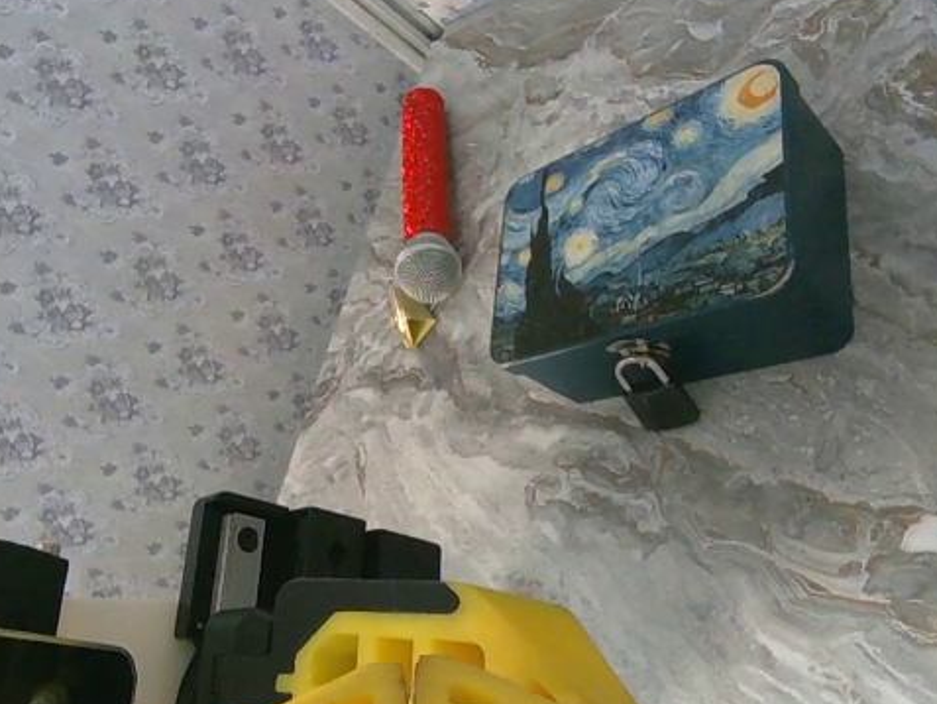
range the padlock at pixel (661,400) to the tin at pixel (664,195) - 0.105 meters.
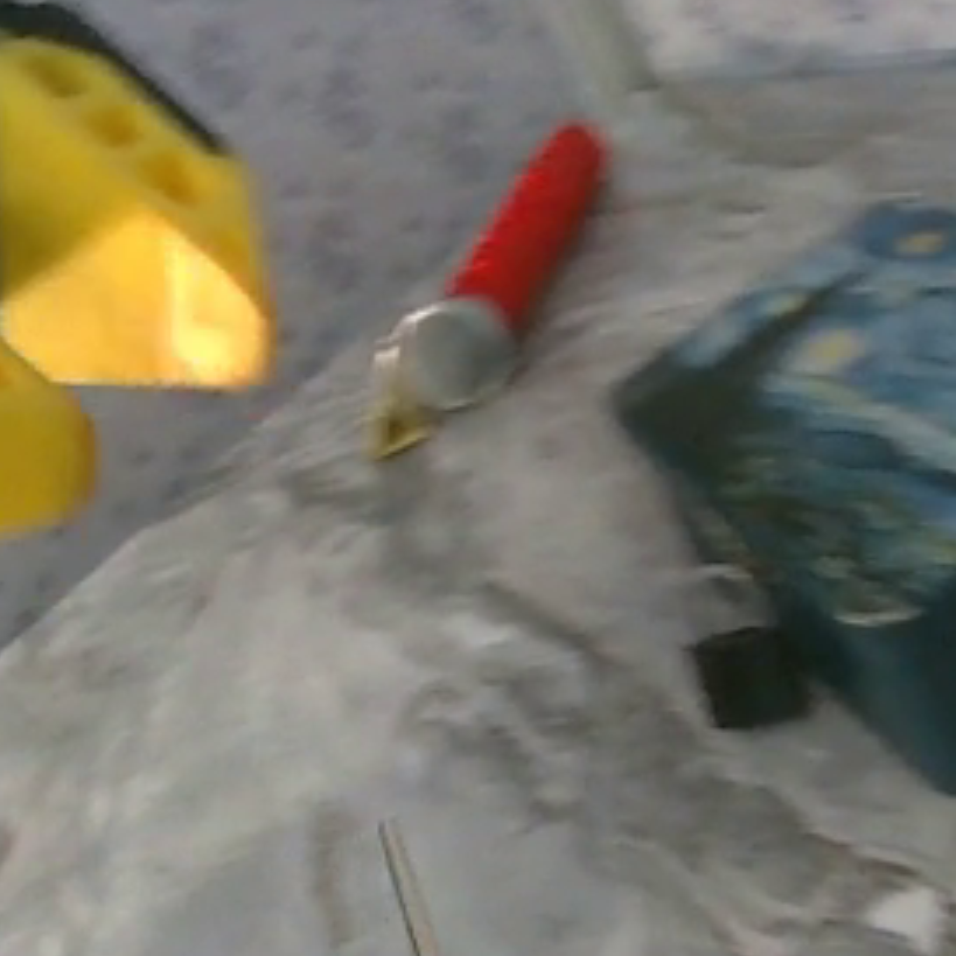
range the red stick at pixel (527,232) to the tin at pixel (947,460) - 0.402 meters.
